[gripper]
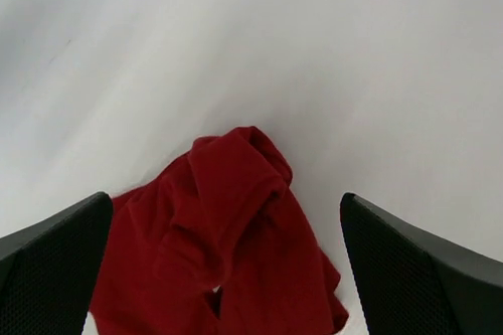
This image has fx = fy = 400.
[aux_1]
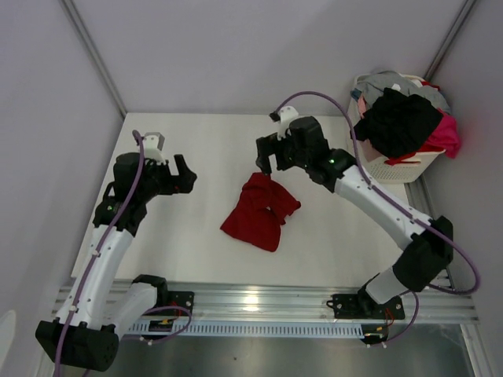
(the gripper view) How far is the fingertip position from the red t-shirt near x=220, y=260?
About 0.155 meters.
